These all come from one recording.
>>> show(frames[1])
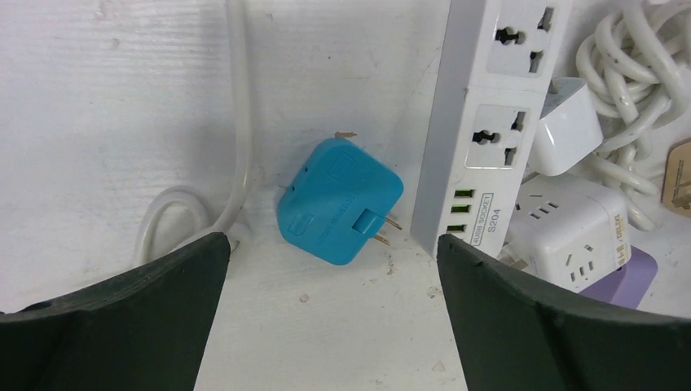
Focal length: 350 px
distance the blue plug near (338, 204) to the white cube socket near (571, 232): 129mm
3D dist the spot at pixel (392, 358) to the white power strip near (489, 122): 192mm
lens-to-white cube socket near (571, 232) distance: 193mm
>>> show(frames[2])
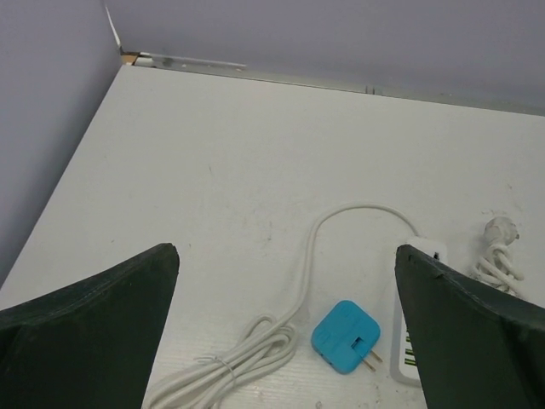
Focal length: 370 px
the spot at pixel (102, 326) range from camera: 96mm
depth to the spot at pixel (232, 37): 615mm
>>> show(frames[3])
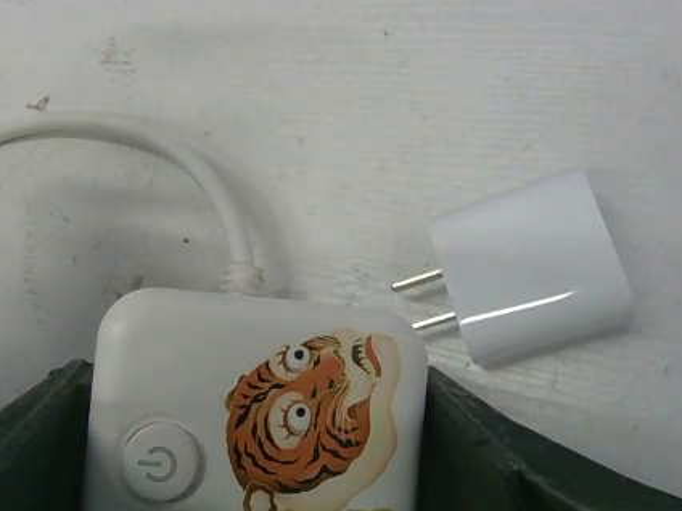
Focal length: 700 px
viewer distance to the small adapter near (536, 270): 184mm
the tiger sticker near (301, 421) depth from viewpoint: 108mm
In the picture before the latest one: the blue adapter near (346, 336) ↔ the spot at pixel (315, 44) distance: 455mm
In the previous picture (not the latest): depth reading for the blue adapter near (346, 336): 380mm
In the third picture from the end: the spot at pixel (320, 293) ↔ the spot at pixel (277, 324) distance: 36mm
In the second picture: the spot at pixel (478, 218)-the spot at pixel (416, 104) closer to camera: the spot at pixel (478, 218)
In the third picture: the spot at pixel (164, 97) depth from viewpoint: 261mm
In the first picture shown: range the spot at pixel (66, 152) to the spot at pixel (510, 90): 220mm
